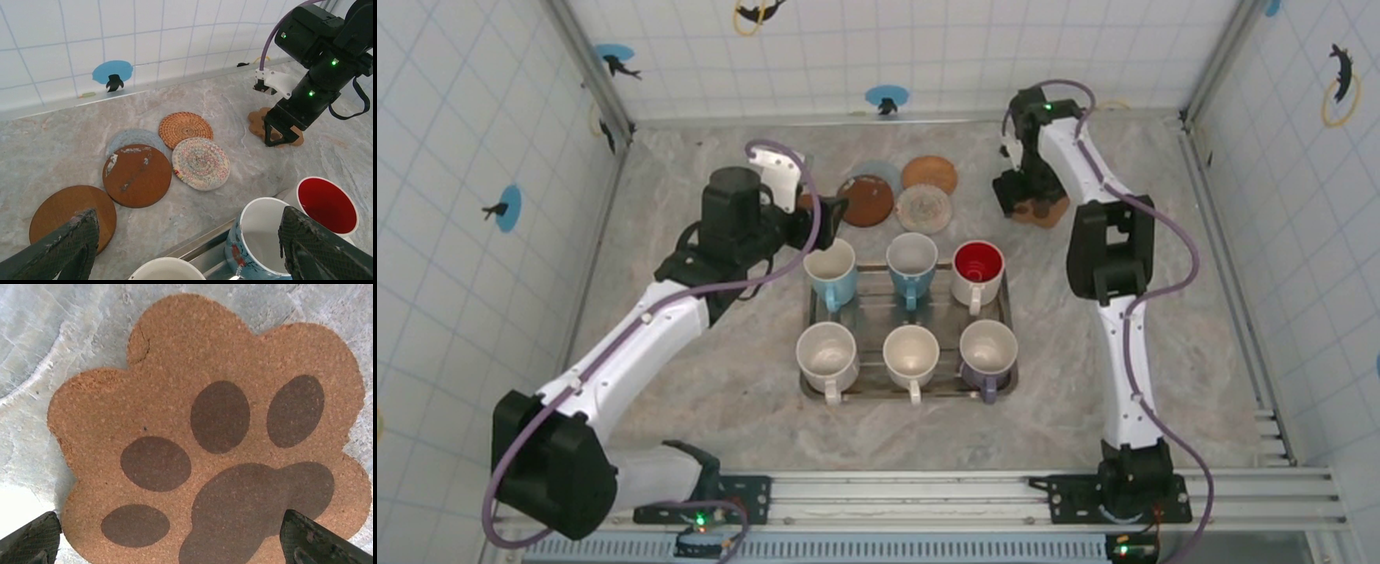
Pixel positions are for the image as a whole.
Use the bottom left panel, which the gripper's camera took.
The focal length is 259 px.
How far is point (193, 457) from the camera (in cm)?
8.9
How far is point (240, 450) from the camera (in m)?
0.090
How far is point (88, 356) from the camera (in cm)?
8.1
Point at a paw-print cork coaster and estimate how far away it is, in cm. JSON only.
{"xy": [208, 443], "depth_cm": 8.7}
